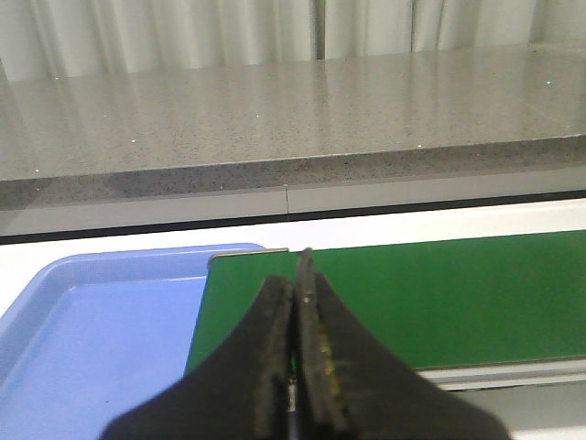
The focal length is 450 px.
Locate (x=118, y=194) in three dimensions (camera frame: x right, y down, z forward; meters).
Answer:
(-0.229, -0.006, 0.590)

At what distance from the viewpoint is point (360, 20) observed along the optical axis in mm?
1059

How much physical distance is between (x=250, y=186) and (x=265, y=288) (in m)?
0.494

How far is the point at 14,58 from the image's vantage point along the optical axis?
1054mm

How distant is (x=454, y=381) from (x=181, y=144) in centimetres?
47.8

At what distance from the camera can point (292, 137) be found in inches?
25.23

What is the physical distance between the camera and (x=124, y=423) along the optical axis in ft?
0.193

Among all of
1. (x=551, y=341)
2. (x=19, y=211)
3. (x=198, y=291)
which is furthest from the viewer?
(x=19, y=211)

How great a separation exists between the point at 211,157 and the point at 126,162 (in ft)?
0.371

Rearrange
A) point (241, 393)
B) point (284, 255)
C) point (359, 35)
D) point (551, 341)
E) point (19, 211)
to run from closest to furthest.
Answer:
point (241, 393), point (551, 341), point (284, 255), point (19, 211), point (359, 35)

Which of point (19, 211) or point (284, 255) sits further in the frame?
point (19, 211)

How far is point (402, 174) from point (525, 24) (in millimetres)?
763

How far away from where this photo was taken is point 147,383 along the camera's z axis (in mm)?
393

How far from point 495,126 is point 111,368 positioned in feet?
1.829

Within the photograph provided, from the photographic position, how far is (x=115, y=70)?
42.46 inches

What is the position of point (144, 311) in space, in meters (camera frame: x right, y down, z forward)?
(-0.158, 0.118, 0.476)

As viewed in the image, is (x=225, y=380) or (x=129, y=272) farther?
(x=129, y=272)

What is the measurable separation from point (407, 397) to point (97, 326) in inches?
18.19

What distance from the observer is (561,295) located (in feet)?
1.169

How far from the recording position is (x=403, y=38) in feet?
3.568

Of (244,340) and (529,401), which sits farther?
(529,401)

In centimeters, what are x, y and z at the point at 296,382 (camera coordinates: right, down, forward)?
(0.1, 3.8, 9.4)

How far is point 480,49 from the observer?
1095 mm
